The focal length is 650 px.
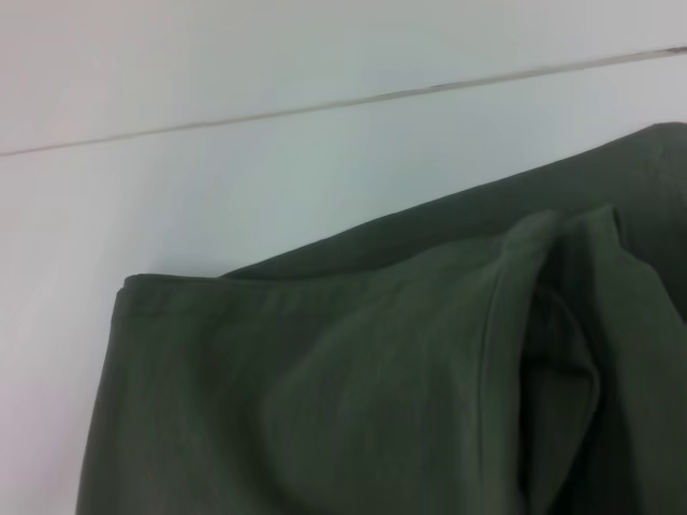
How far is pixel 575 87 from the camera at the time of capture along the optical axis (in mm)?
294

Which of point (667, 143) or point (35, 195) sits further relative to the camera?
point (35, 195)

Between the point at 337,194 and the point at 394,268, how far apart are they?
0.208 feet

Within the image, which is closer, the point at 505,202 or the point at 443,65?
the point at 505,202

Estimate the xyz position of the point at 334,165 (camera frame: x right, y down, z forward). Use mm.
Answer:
(-8, -50, 344)

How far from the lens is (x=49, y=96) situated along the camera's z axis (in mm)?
537

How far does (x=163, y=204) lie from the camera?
1.314ft

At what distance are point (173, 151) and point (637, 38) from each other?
0.28 meters

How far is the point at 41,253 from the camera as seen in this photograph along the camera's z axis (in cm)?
44.0

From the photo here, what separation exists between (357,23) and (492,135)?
0.13 metres

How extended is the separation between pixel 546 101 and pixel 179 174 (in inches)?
8.85

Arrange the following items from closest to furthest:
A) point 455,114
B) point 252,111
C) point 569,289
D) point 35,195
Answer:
point 569,289 → point 455,114 → point 252,111 → point 35,195

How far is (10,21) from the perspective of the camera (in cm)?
64.9

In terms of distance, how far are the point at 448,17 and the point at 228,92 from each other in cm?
15.0

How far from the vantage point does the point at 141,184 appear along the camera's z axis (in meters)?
0.42

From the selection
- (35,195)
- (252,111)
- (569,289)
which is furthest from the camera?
(35,195)

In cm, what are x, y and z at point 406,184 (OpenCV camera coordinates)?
(2.7, -3.7, 31.5)

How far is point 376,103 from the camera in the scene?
351mm

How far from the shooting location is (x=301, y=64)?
398mm

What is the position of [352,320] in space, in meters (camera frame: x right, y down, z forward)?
(0.001, 0.026, 0.281)

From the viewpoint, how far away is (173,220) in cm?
38.9

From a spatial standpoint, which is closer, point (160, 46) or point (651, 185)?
point (651, 185)

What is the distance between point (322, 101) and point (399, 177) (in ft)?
0.28
